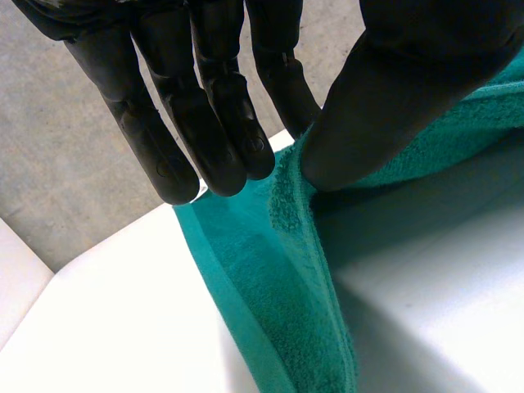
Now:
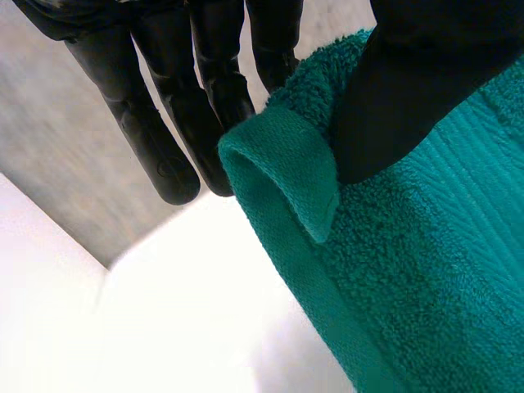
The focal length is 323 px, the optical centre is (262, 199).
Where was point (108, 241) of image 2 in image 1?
[59, 245]
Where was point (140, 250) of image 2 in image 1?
[89, 256]
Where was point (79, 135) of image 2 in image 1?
[37, 132]
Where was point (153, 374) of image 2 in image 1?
[40, 379]
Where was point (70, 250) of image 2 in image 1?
[12, 249]
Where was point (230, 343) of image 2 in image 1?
[122, 345]
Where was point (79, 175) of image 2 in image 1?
[33, 173]
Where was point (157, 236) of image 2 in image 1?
[109, 242]
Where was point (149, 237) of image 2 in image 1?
[102, 243]
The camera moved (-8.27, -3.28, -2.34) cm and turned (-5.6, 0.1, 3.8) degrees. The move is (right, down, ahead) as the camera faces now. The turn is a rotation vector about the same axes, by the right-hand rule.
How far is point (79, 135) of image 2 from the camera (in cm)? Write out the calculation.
Match in image 1: (37, 132)
Lens distortion: small
Corrected for the turn = (37, 132) rotated by (5.6, -0.1, -3.8) degrees = (26, 114)
Shift in x = 26 - 79 = -53 px
Pixels from centre = 26 - 262 = -236 px
Depth = (focal length * move right - pixels from centre * move ahead) / shift = (323 * (-8.27) - (-236) * (-2.34)) / (-53) = (-2671.21 - 552.24) / (-53) = -3223.45 / (-53) = 60.8 cm
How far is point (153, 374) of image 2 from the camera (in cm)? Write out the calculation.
Match in image 1: (40, 379)
Lens distortion: small
Corrected for the turn = (40, 379) rotated by (5.6, -0.1, -3.8) degrees = (61, 353)
Shift in x = 61 - 153 = -92 px
Pixels from centre = 61 - 262 = -201 px
Depth = (focal length * move right - pixels from centre * move ahead) / shift = (323 * (-8.27) - (-201) * (-2.34)) / (-92) = (-2671.21 - 470.34) / (-92) = -3141.55 / (-92) = 34.1 cm
